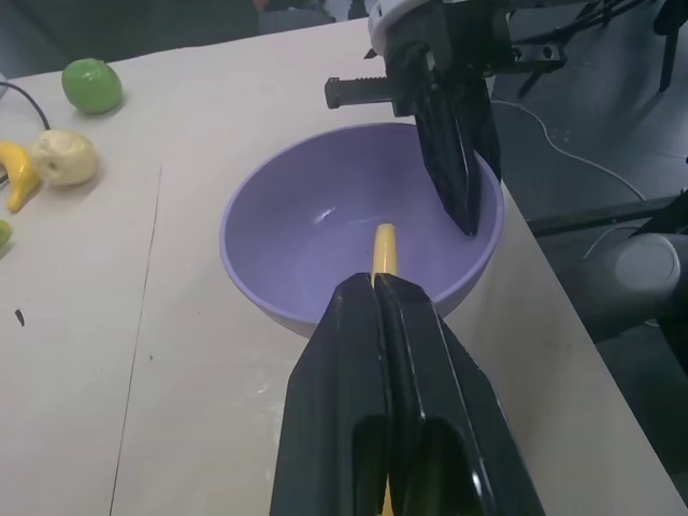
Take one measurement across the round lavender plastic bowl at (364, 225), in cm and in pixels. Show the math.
Real size ≈ 12.9 cm
Opposite edges: (221, 247), (504, 205)
Size in the image = √((504 - 221)² + (247 - 205)²) = 286 px
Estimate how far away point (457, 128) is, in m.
0.205
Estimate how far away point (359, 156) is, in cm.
24.3
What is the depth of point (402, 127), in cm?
23.0
